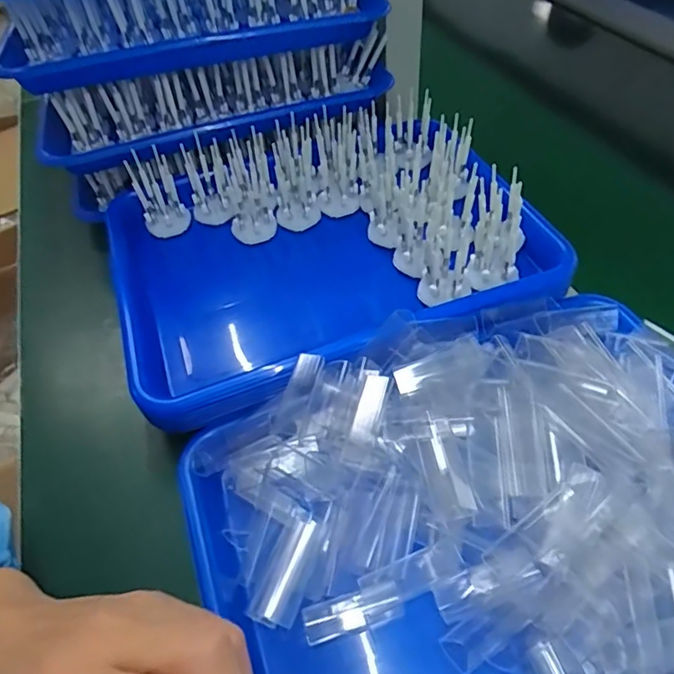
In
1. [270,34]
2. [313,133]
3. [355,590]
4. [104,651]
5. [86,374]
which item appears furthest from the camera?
[86,374]

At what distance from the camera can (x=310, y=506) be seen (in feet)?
1.076

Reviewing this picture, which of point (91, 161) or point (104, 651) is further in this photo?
point (91, 161)

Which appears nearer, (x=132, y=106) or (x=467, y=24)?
(x=132, y=106)

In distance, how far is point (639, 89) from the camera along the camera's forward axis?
3.743ft

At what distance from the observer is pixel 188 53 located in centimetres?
42.2

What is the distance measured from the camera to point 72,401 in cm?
60.2

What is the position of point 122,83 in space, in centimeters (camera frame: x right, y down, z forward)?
(-18.8, -22.1, 45.4)

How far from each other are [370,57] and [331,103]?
7.4 cm

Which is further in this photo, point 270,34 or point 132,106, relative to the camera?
point 132,106

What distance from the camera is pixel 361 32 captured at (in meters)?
0.454

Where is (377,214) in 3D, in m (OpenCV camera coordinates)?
(0.033, -0.102, 0.436)

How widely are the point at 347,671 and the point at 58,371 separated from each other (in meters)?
0.452

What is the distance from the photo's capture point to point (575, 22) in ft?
5.414

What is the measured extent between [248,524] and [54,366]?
368 millimetres

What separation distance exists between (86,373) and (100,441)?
0.084 metres

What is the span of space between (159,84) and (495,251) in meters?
0.325

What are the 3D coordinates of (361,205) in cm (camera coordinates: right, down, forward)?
(2.2, -11.9, 47.6)

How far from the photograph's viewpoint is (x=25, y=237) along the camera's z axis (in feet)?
1.663

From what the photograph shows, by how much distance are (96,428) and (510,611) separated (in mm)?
493

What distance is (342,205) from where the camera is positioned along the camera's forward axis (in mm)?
470

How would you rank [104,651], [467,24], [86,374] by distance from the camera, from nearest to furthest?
[104,651] → [86,374] → [467,24]

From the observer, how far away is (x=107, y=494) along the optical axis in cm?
63.1
